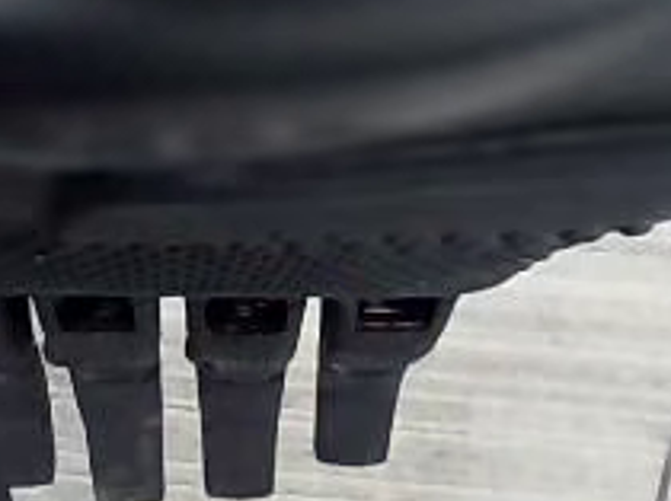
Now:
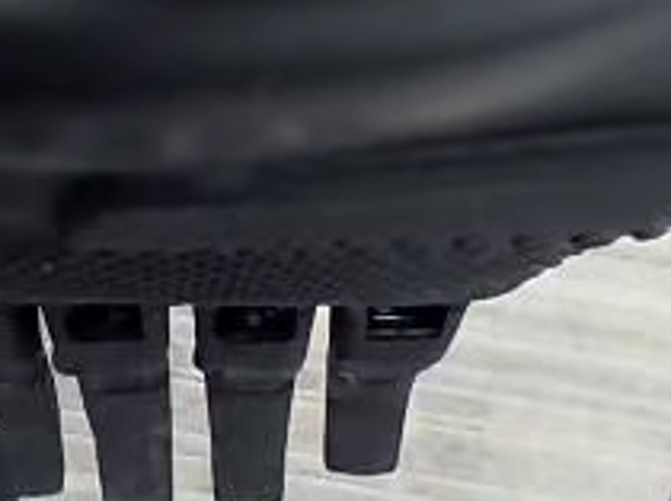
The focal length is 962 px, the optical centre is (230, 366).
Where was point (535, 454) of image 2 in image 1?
[520, 453]
